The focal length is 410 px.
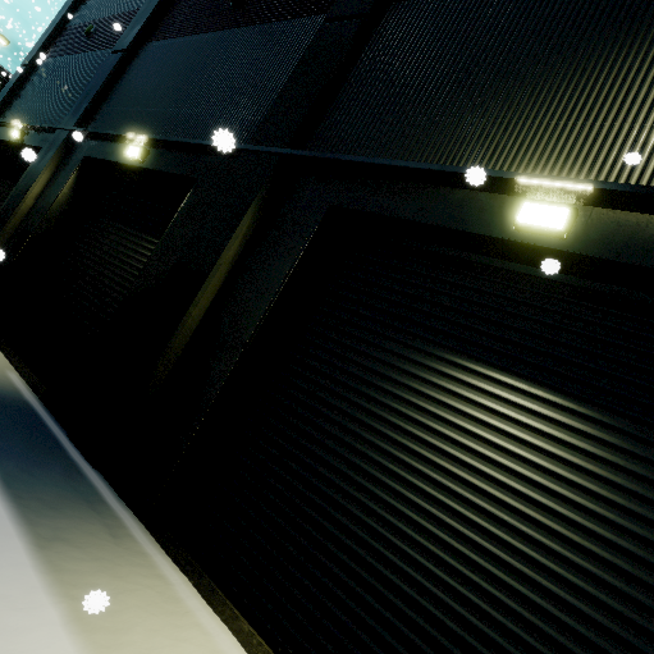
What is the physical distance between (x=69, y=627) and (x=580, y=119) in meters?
6.07

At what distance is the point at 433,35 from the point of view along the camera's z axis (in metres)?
5.61

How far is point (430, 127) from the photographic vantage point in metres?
4.97

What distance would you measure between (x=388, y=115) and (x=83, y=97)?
32.1ft

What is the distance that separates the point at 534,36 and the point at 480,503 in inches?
203

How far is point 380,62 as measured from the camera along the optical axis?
5.97m

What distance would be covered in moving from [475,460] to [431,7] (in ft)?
20.2

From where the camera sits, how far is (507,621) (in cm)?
297

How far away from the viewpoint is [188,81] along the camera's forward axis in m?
9.06

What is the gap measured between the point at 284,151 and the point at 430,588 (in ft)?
17.9

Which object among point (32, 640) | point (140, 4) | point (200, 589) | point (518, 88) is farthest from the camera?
point (140, 4)

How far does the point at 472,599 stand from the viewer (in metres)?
3.14

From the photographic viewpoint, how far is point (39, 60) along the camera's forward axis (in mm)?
11237

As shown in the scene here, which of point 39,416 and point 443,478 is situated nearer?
point 443,478

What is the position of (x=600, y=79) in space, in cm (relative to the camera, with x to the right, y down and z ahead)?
(277, -247, 402)

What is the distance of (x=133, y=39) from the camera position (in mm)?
11322

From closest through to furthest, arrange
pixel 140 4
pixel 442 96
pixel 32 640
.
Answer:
pixel 32 640
pixel 442 96
pixel 140 4

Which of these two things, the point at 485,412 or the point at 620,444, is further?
the point at 485,412

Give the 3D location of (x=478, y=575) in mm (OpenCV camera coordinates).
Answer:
(1252, 2045, 3189)

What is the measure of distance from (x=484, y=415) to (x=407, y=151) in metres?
3.27

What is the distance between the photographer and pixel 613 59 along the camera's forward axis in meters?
4.04

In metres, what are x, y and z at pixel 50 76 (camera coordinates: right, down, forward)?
(-9.15, -8.35, 14.87)

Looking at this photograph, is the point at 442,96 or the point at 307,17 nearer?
the point at 442,96
